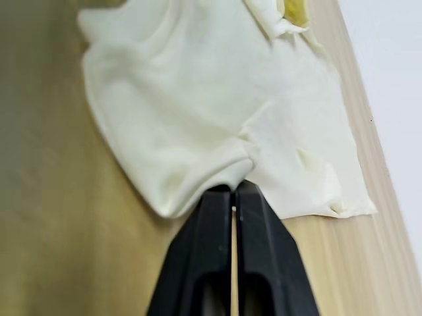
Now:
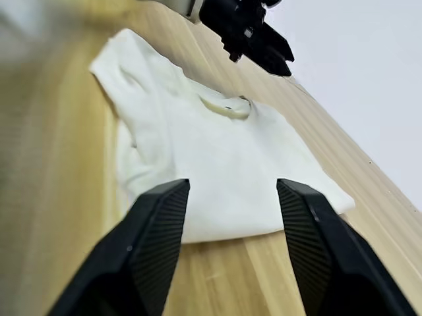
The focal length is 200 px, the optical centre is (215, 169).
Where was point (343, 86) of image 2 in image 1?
[379, 32]
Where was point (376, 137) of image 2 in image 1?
[385, 93]
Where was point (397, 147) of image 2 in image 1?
[398, 107]
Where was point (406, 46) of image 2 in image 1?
out of view
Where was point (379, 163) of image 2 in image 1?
[376, 119]
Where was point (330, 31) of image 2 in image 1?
out of view
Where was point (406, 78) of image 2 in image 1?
out of view
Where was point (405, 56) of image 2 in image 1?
out of view
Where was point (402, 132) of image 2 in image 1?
[409, 95]
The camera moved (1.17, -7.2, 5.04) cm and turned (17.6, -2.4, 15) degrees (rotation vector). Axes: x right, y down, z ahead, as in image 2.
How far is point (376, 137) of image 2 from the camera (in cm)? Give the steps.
Same point in image 1: (385, 93)
Lens distortion: small
With the camera's turn undone = (385, 93) rotated by (-17.6, 2.4, -15) degrees = (366, 117)
Disparity in y = 117 - 137 = -20 px
Pixels from centre = 117 - 169 = -52 px
Depth = (focal length · move down - pixels from centre · move ahead) / disparity = (200 · (-7.2) - (-52) · 5.04) / (-20) = (-1440 - (-262.08)) / (-20) = -1177.92 / (-20) = 58.9 cm
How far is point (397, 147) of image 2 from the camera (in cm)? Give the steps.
Same point in image 1: (398, 107)
Lens distortion: small
With the camera's turn undone = (398, 107) rotated by (-17.6, 2.4, -15) degrees = (385, 125)
Disparity in y = 125 - 147 = -22 px
Pixels from centre = 125 - 169 = -44 px
Depth = (focal length · move down - pixels from centre · move ahead) / disparity = (200 · (-7.2) - (-44) · 5.04) / (-22) = (-1440 - (-221.76)) / (-22) = -1218.24 / (-22) = 55.4 cm
